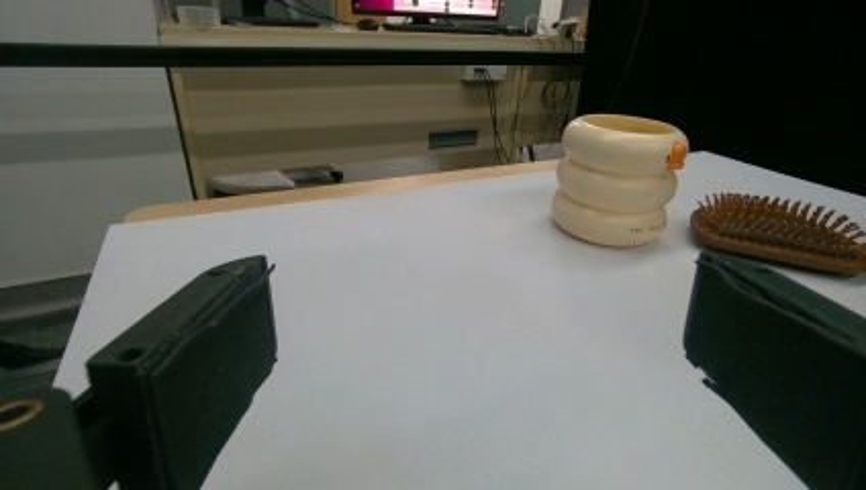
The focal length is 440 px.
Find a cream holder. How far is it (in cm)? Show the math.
Location: (626, 150)
Edges: (559, 171), (674, 189)
Apparent span = √((674 − 559)² + (189 − 171)²) = 116 px
Actual span ≈ 9.5 cm
Depth = focal length × actual span / apparent span = 440 × 9.5 / 116 = 36.0 cm
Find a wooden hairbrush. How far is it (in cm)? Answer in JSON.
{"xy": [762, 227], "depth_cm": 38.4}
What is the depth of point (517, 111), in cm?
175.3
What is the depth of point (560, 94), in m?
1.80
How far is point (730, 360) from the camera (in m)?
0.08
